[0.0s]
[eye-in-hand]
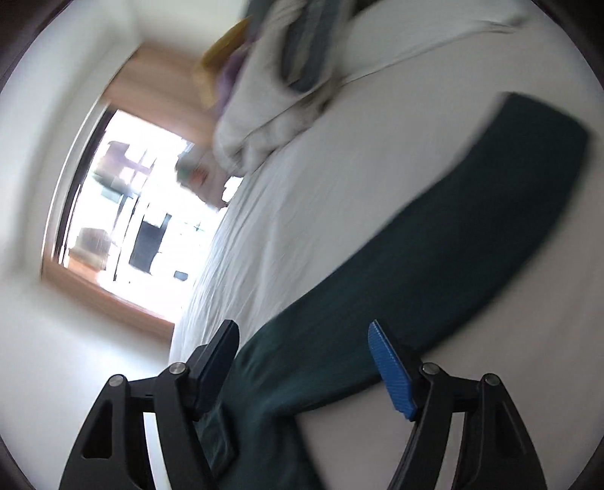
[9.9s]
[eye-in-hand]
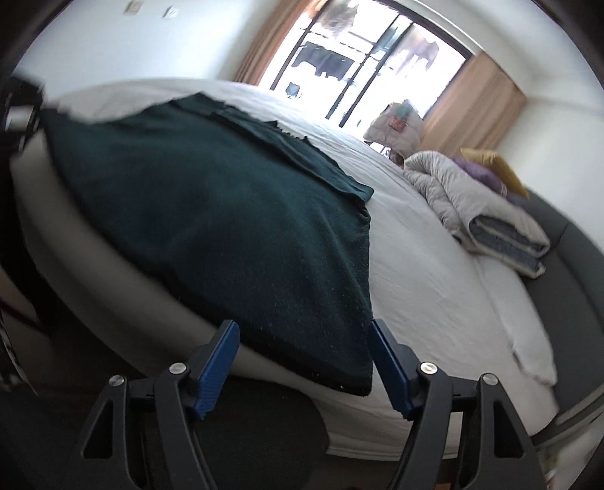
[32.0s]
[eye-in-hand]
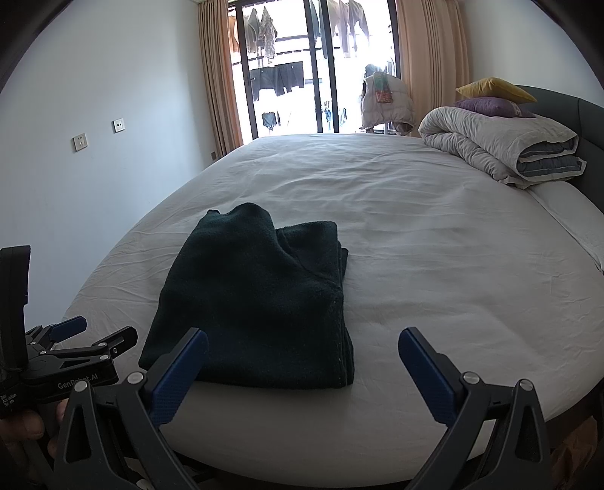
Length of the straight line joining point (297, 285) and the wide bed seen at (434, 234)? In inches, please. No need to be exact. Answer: 12 inches
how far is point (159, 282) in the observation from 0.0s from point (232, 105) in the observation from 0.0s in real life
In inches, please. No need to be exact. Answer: 91 inches
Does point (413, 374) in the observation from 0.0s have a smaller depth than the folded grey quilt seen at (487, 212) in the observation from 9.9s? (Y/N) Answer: Y
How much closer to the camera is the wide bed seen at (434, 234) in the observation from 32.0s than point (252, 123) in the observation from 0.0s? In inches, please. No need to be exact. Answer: 13 inches
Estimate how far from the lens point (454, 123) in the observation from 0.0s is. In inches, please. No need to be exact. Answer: 7 inches
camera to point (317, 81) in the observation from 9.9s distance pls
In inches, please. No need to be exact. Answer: 81 inches
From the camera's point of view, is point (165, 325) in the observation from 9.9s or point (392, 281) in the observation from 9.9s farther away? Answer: point (392, 281) in the observation from 9.9s
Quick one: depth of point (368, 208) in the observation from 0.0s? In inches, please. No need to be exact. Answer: 10 inches
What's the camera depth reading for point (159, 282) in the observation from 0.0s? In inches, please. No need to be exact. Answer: 91 inches
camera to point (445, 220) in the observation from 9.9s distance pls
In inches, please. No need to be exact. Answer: 35 inches
